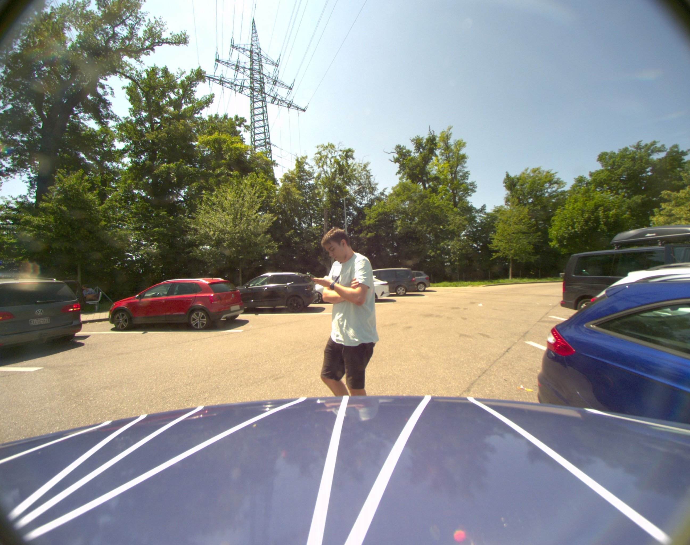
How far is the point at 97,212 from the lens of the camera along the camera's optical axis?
42.6ft

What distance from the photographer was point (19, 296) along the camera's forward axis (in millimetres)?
6144

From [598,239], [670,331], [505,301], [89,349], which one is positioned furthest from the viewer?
[598,239]

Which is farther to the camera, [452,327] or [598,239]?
[598,239]

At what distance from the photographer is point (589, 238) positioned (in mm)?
24272

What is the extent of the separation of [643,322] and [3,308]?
953 cm

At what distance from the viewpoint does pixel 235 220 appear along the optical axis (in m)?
16.5

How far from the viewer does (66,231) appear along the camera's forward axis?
11.1m

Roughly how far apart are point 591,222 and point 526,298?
63.7ft

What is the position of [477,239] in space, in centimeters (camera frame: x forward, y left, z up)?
(3440, -1861, 510)

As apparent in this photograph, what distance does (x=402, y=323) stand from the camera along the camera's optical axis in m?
7.75

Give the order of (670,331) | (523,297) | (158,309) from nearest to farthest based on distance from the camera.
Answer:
(670,331) → (158,309) → (523,297)

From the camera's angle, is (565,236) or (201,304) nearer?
(201,304)

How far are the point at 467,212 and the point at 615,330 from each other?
123ft

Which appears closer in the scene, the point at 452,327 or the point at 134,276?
the point at 452,327

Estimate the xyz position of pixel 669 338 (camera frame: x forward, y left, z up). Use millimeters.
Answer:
(1292, -1722, -339)

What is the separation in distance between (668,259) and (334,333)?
6445mm

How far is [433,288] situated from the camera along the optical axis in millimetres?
19856

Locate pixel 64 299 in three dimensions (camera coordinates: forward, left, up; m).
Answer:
(5.74, 6.66, -0.57)

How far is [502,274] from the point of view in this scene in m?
34.4

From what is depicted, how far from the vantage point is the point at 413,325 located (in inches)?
290

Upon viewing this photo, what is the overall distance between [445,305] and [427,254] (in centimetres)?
1541

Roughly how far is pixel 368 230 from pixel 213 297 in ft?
69.9
